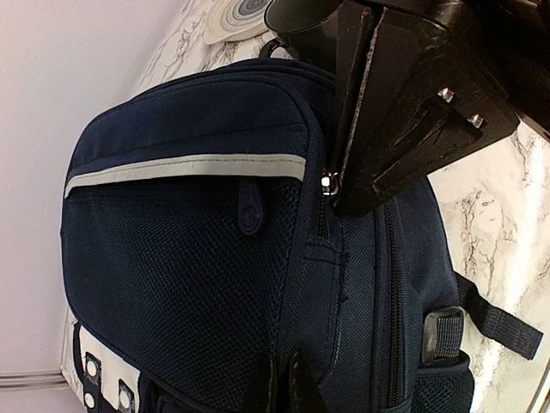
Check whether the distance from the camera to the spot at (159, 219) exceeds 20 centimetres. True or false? False
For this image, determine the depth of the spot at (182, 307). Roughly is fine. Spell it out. Eleven centimetres
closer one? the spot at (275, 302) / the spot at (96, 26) The spot at (275, 302)
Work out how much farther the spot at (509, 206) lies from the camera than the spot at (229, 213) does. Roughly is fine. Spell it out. Nine centimetres
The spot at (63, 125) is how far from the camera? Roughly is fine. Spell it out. Forty-three centimetres
